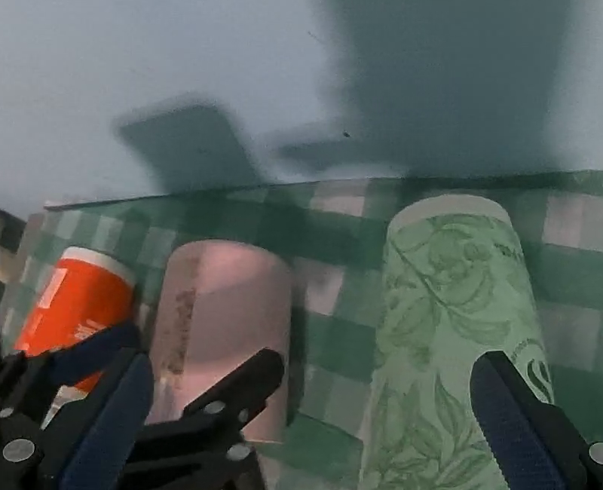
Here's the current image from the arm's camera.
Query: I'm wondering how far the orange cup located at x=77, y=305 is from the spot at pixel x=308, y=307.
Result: about 15.0 cm
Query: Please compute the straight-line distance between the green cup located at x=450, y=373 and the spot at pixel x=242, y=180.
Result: about 20.7 cm
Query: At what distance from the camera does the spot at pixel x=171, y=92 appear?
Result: about 22.4 cm
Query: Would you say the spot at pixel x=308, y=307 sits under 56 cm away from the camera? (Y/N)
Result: Y
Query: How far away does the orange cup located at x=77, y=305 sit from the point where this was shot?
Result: about 27.5 cm
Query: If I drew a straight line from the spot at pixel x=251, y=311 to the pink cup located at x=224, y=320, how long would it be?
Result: about 1.4 cm
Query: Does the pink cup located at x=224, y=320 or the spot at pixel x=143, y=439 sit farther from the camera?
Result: the pink cup located at x=224, y=320
